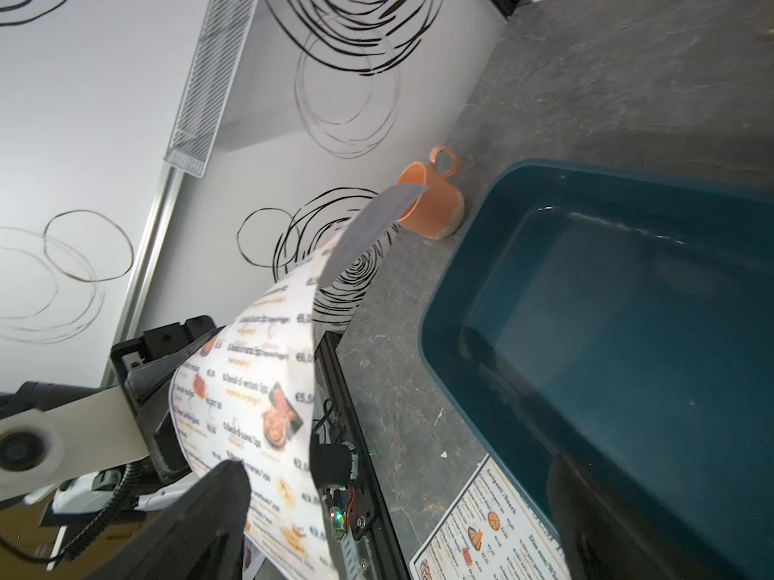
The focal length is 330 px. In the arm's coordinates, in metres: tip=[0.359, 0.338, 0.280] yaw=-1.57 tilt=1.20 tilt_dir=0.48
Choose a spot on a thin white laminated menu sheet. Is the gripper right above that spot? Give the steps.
Thin white laminated menu sheet: at (489, 538)
Going straight down, the gripper lands at: (672, 482)
Gap right in the picture ≈ -0.181 m
Gap up in the picture ≈ -0.049 m
Picture right, in the arm's axes = (cos(yaw), sin(yaw)) = (cos(-1.57), sin(-1.57)) = (0.001, -1.000)
Picture up, in the arm's axes = (-sin(yaw), cos(yaw)) = (1.000, 0.001)
Move = gap right × picture right + gap up × picture up = -0.181 × (0.001, -1.000) + (-0.049) × (1.000, 0.001) = (-0.049, 0.181) m
Goal = tip + move = (0.359, 0.338) + (-0.049, 0.181) = (0.310, 0.519) m
Distance to move = √((-0.049)² + 0.181²) = 0.188 m
Lined up (within 0.02 m)? 0.188 ≥ 0.02, so no
